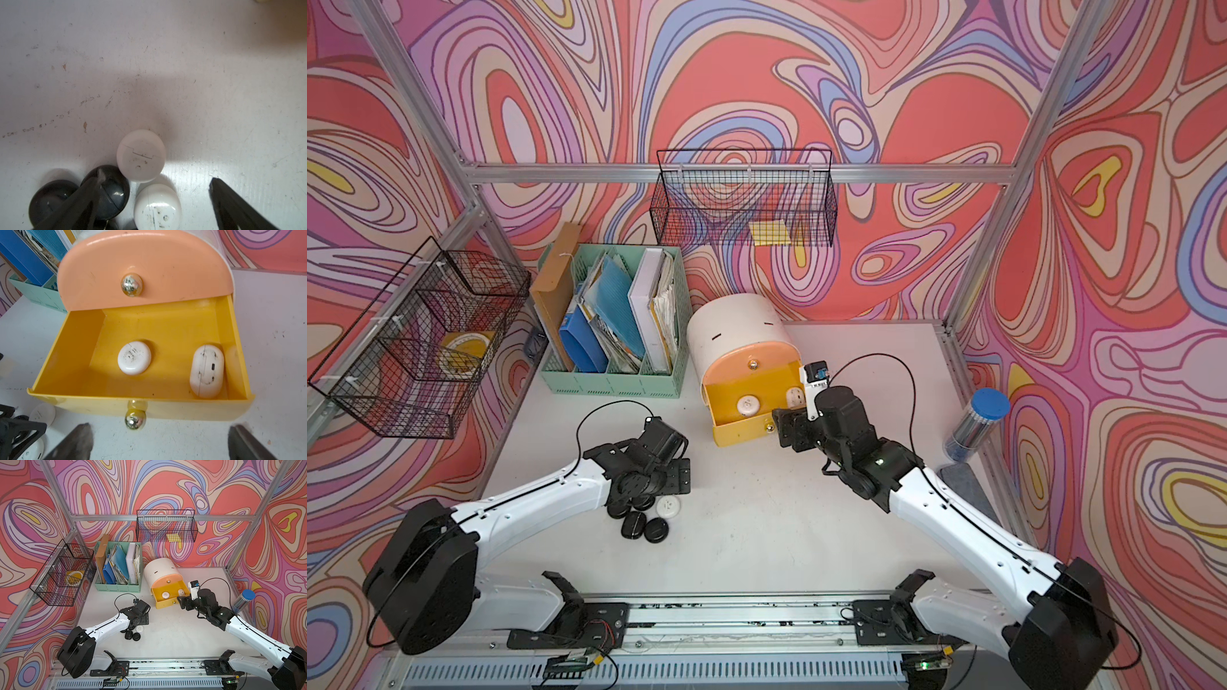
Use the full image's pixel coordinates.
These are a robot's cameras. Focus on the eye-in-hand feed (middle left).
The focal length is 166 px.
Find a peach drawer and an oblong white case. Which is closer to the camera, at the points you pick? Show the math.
Peach drawer: at (144, 266), depth ≈ 16.9 cm
Oblong white case: at (206, 370), depth ≈ 20.8 cm
Comparison: 16.9 < 20.8
Closer: peach drawer
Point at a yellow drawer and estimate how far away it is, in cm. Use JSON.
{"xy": [238, 345], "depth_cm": 16.1}
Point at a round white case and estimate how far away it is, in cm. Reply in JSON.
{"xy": [134, 357], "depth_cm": 24.6}
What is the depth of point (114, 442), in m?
0.297
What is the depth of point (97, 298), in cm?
20.5
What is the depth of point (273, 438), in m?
0.261
